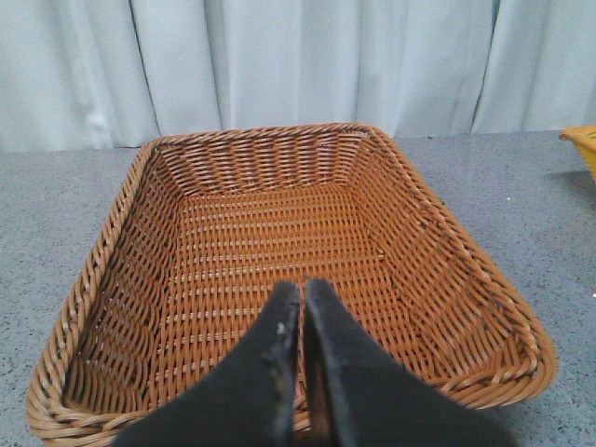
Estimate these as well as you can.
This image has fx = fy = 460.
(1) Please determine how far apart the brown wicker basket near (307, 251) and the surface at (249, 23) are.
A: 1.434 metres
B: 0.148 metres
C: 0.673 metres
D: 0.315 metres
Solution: D: 0.315 metres
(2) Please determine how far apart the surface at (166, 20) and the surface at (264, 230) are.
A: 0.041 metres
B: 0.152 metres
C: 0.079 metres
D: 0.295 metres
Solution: D: 0.295 metres
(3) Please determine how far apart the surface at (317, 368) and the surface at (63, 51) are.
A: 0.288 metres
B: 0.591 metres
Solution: B: 0.591 metres
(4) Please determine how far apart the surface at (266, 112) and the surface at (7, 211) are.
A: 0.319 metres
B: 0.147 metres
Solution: A: 0.319 metres
